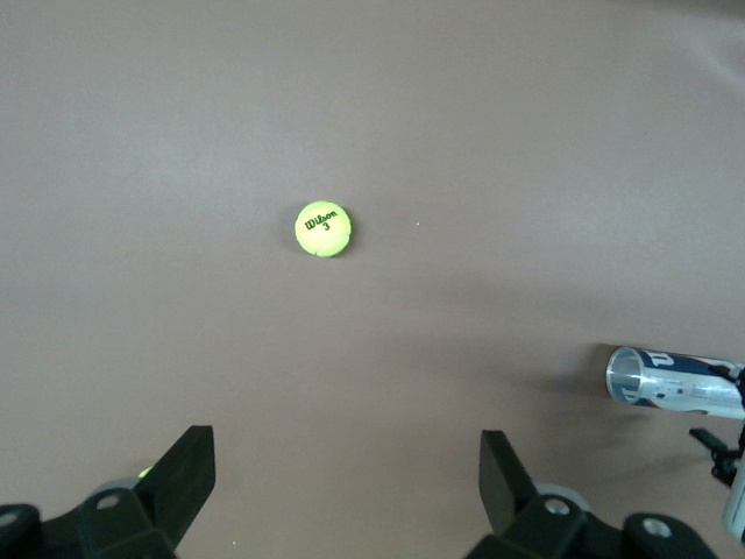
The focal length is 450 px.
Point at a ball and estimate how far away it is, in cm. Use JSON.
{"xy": [321, 226], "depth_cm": 53.9}
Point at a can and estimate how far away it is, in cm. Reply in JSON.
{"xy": [643, 377], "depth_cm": 56.4}
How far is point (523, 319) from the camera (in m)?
0.622
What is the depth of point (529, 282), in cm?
61.6
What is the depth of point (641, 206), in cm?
60.6
